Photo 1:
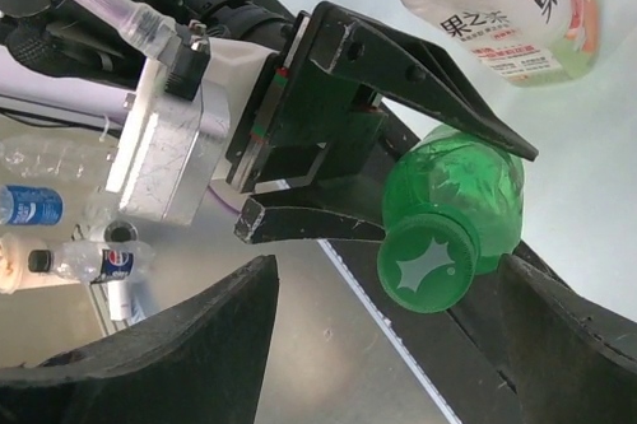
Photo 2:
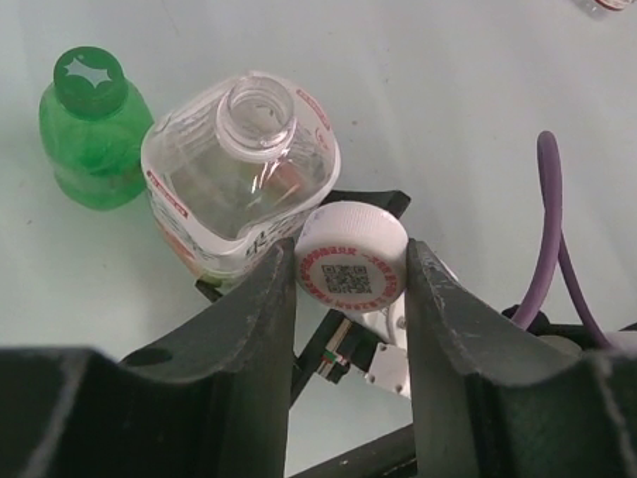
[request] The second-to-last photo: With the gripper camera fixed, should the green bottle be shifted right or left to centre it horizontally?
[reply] left
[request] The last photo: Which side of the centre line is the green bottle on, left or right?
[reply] left
